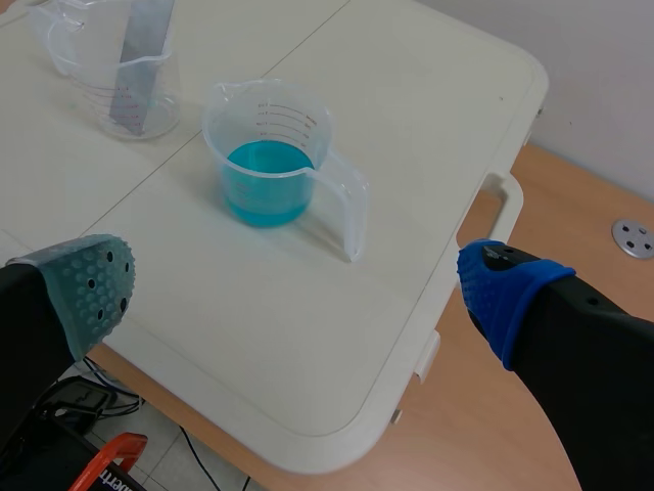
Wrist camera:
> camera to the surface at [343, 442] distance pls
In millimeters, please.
268 mm.
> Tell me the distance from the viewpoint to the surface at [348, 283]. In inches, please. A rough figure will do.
13 in.
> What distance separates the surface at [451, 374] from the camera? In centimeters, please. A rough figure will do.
53 cm.
